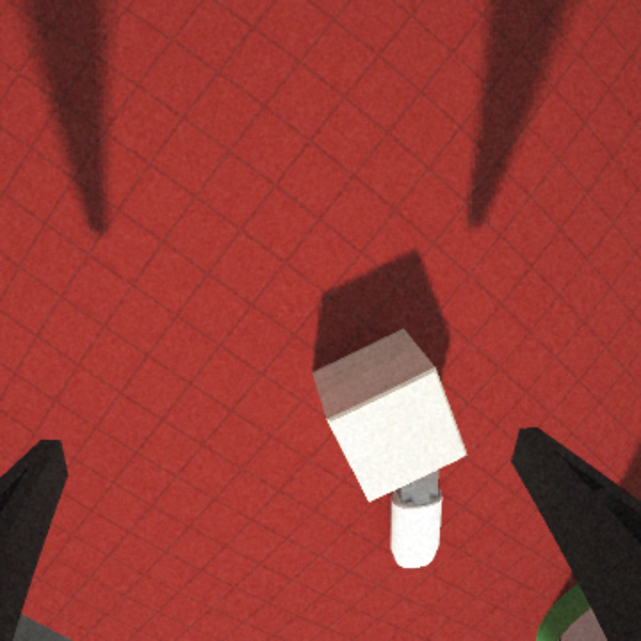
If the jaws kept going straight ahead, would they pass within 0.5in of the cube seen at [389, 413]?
no
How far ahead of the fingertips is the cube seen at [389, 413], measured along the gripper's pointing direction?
About 0.9in.
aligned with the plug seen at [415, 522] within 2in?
no
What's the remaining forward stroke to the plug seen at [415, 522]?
Close to 1.4in.
